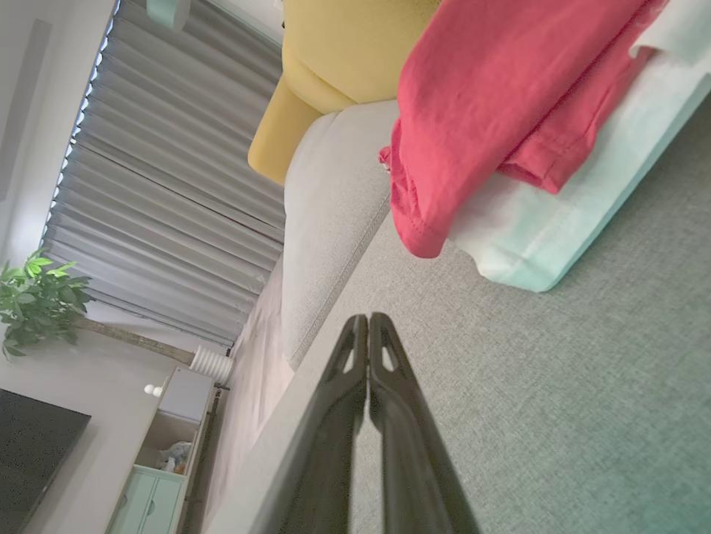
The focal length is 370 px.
**Estimate the camera's range to pixel x=403, y=20.**
It's 54 cm away.

**More than 200 cm between the camera and pixel x=112, y=178? True or false?**
True

**Is the red garment @ x=490, y=97 at less than 40 cm from the camera? True or false?**
True

**How far does pixel x=20, y=104 lie from the point of view of this shot?**
285 cm, roughly.

**What's the distance from my viewpoint to pixel x=128, y=119?**
About 325 cm from the camera.

**From the camera, how far is pixel x=18, y=107?**
Close to 283 cm.

**Find the distance between pixel x=16, y=320 and the camera.**
It's 274 cm away.

**Estimate depth: pixel x=586, y=507.**
About 11 cm from the camera.

